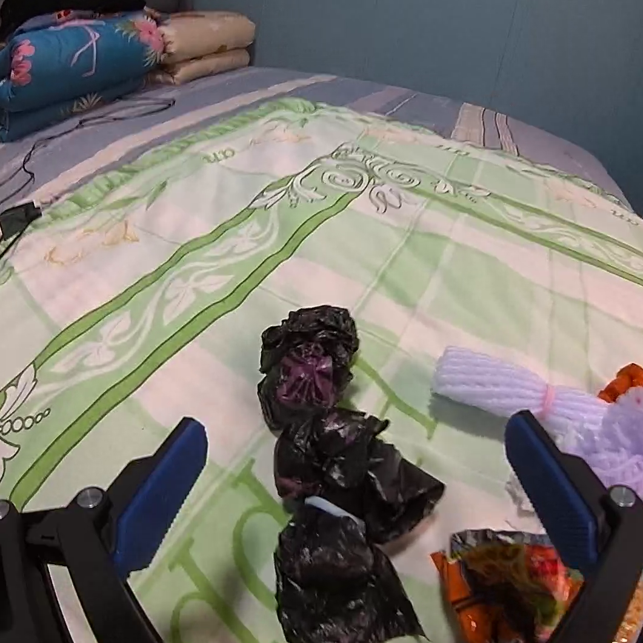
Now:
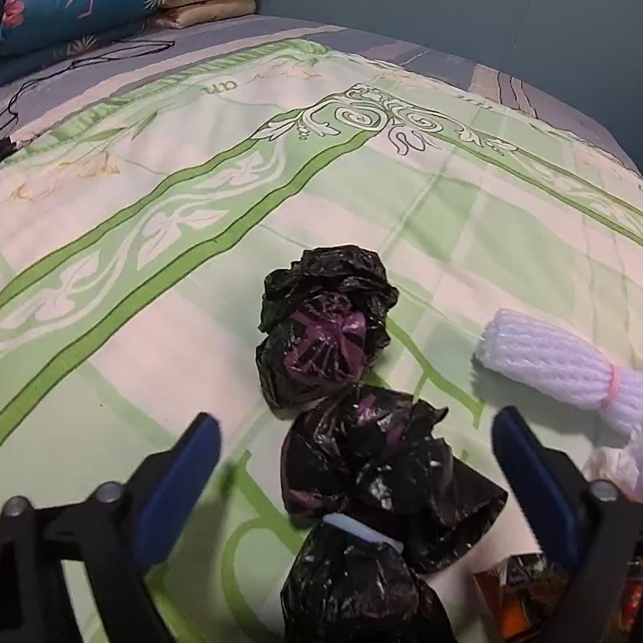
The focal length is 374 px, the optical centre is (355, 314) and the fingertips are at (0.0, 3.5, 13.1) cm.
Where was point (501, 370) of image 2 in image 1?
[447, 394]
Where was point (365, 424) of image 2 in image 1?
[329, 432]
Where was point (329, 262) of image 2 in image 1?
[307, 320]
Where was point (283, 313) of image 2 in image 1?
[275, 358]
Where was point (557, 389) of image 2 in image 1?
[494, 406]
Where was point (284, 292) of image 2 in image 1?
[275, 343]
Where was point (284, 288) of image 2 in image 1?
[275, 341]
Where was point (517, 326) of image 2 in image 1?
[459, 359]
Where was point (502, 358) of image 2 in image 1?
[444, 385]
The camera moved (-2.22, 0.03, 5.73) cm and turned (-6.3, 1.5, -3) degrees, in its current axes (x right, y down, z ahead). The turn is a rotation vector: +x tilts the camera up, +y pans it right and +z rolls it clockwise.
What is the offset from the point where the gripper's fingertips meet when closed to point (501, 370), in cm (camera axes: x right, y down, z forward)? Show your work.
In image 1: (447, 394)
Lens distortion: too large to triangulate
Estimated depth: about 16.9 cm
Right of the camera: about 7.0 cm
Down from the camera: about 2.7 cm
Offset = (right, down, depth) - fingertips = (7.0, 2.7, 16.9) - (0.0, 3.5, 13.1) = (7.0, -0.8, 3.8) cm
Between the fingers? no
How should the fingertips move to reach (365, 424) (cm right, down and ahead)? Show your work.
In image 1: (329, 432)
Lens distortion: small
Corrected for the turn = (329, 432) rotated by (6.3, -1.5, 3) degrees = (315, 387)
Disparity in x = 315 - 365 = -50 px
Pixels from centre = 315 - 355 = -40 px
Depth = (focal length * move right - pixels from centre * move ahead) / disparity = (374 * (-2.22) - (-40) * 5.73) / (-50) = (-830.28 - (-229.2)) / (-50) = -601.08 / (-50) = 12.0 cm
Right of the camera = (x - centre x) * depth / focal length = (365 - 355) * 12.0 / 374 = 0.3 cm
Down from the camera = (y - centre y) * depth / focal length = (424 - 314) * 12.0 / 374 = 3.5 cm
Offset = (right, down, depth) - fingertips = (0.3, 3.5, 12.0) - (0.0, 3.5, 13.1) = (0.3, 0.0, -1.1) cm
Between the fingers? yes
